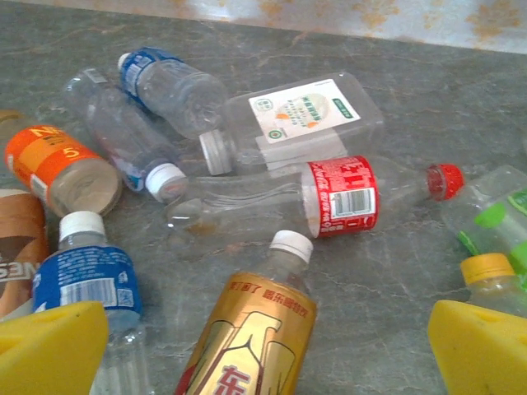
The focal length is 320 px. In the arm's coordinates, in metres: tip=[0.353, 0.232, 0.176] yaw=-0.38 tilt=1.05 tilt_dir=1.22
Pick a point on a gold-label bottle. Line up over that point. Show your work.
Gold-label bottle: pixel (242, 365)
Going straight down, the gripper lands at: (275, 360)
Error right in the image ≈ -0.017 m
Error up in the image ≈ -0.003 m
Image right, in the arm's axes = (cos(yaw), sin(yaw)) = (cos(-0.38), sin(-0.38)) = (0.929, -0.371)
Image up, in the arm's axes = (-sin(yaw), cos(yaw)) = (0.371, 0.929)
Move = error right × image right + error up × image up = -0.017 × (0.929, -0.371) + (-0.003) × (0.371, 0.929) = (-0.017, 0.004) m
Goal = tip + move = (0.353, 0.232) + (-0.017, 0.004) = (0.336, 0.236) m
Length of the move = √((-0.017)² + 0.004²) = 0.017 m
Already lined up (within 0.02 m)? 0.017 < 0.02, so yes
